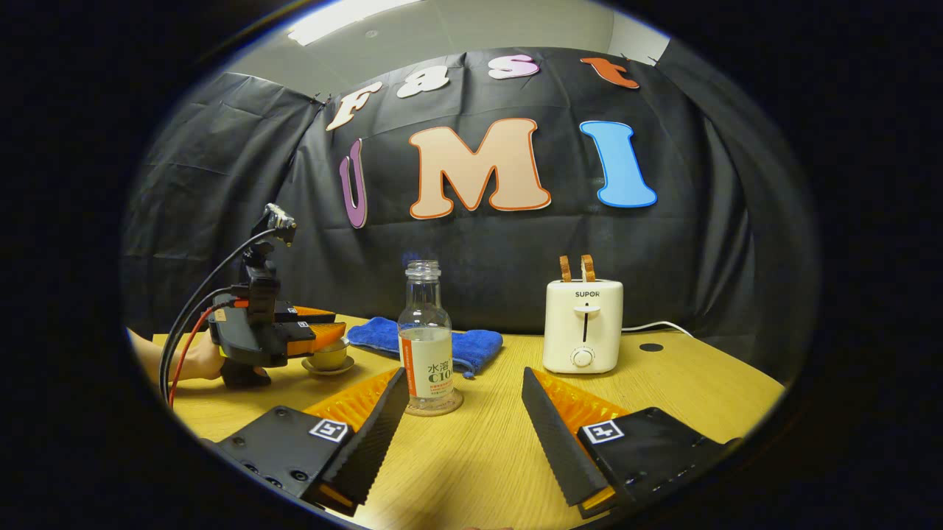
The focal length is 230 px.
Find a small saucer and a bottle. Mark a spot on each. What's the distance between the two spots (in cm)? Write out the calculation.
Small saucer: at (329, 367), depth: about 31.4 cm
Bottle: at (426, 338), depth: about 25.1 cm
Offset in the image plane: about 21.3 cm
Depth offset = 31.4 - 25.1 = 6.3 cm
Distance = sqrt(offset in the image plane^2 + depth offset^2) = sqrt(21.3^2 + 6.3^2) = 22.2 cm
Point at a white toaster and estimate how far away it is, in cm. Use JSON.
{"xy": [583, 325], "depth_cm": 32.1}
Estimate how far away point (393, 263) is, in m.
0.699
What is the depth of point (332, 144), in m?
0.745
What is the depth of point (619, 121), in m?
0.454
